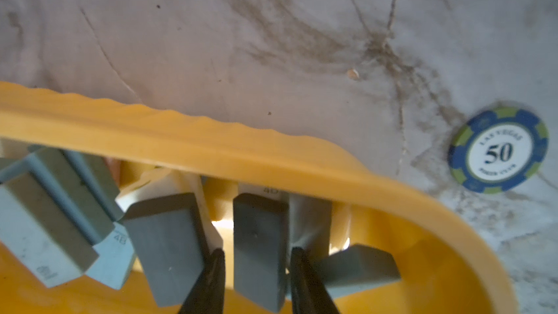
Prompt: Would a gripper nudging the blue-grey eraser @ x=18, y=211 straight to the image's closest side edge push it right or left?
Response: Left.

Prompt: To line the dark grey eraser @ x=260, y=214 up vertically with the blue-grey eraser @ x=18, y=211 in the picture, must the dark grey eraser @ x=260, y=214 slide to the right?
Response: No.

